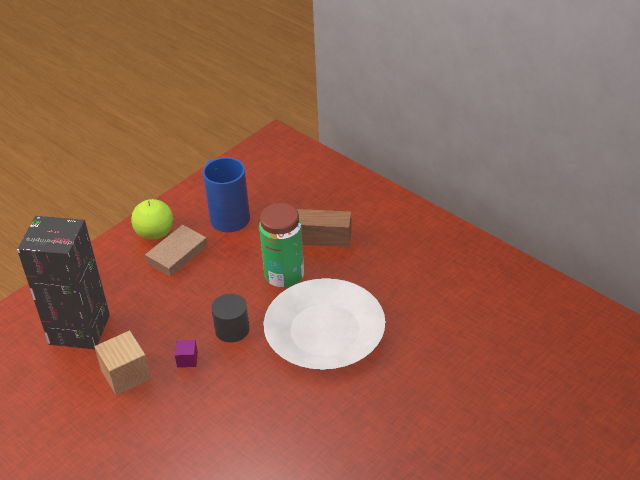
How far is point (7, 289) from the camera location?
2835 mm

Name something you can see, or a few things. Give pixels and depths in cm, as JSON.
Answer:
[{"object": "cube", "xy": [123, 362], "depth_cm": 142.1}, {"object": "mug", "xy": [226, 196], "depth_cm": 163.6}]

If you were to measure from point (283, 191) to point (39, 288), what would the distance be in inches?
19.32

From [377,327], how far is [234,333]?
0.212 metres

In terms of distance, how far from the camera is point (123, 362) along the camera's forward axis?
1.421 m

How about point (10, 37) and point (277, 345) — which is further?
point (10, 37)

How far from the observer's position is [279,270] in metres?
1.560

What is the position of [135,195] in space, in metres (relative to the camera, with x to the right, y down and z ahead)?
(-0.565, -0.136, 3.110)

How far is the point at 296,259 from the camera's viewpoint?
1556mm

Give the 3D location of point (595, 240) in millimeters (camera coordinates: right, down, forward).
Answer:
(458, 1, 1687)

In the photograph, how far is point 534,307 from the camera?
154.3 centimetres

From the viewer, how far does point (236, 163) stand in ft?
5.460

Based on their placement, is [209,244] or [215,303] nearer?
[215,303]

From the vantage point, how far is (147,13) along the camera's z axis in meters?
3.890

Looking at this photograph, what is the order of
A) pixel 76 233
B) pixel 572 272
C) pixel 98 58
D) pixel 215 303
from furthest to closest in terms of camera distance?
pixel 98 58
pixel 572 272
pixel 215 303
pixel 76 233

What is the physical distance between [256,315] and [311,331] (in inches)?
3.67

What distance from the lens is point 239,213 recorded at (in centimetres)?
167.0

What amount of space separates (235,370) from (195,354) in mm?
63
